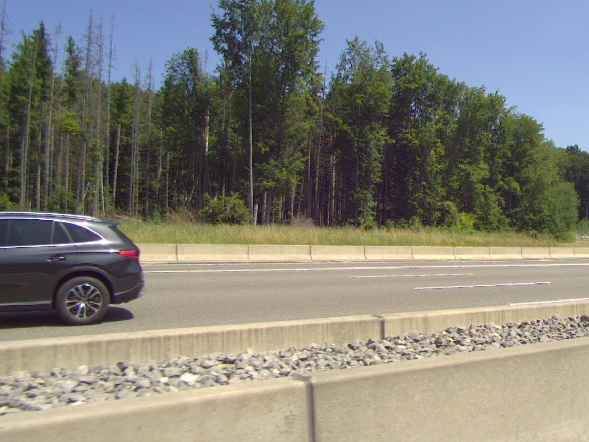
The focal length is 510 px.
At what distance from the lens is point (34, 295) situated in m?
7.69

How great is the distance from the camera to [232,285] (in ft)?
29.8

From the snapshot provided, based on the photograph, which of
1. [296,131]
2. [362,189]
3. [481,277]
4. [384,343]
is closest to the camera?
[384,343]

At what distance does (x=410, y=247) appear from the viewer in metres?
30.3

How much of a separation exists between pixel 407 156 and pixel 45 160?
4668cm

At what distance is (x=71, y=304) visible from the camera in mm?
7928

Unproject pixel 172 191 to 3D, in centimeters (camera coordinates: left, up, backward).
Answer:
(1851, 433, -8005)

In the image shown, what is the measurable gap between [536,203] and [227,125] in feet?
147

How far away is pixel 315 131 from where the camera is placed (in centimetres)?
7703

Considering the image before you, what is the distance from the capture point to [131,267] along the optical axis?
26.8 feet

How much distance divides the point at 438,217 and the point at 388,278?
5996 cm

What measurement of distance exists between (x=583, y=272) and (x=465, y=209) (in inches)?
2306

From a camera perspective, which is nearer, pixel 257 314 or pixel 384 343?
pixel 384 343

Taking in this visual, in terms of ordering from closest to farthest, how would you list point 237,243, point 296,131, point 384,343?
1. point 384,343
2. point 237,243
3. point 296,131

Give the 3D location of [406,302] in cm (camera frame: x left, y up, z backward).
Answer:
(-234, -165, -1045)

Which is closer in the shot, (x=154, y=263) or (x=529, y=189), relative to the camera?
(x=154, y=263)

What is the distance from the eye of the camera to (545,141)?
72.4 metres

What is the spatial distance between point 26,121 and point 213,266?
62622 mm

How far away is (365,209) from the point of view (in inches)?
2571

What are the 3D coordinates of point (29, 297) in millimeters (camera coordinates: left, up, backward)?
(3810, -1060, -7642)

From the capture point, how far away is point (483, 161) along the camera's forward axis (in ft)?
238

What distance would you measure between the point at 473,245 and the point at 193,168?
3837 cm
